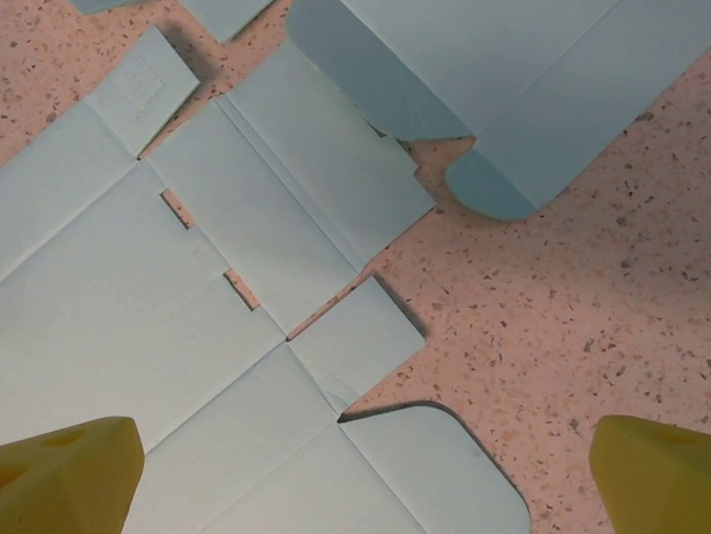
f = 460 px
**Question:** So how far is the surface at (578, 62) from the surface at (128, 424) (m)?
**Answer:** 0.205m or so.

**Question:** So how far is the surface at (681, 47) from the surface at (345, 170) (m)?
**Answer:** 0.147m or so.

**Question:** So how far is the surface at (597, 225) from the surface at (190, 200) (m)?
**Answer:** 0.171m or so.

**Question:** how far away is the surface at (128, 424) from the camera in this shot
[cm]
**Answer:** I'd say 9.0cm.

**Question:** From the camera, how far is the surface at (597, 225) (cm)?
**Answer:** Estimated at 18.4cm.

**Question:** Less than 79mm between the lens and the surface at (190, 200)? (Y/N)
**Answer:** N

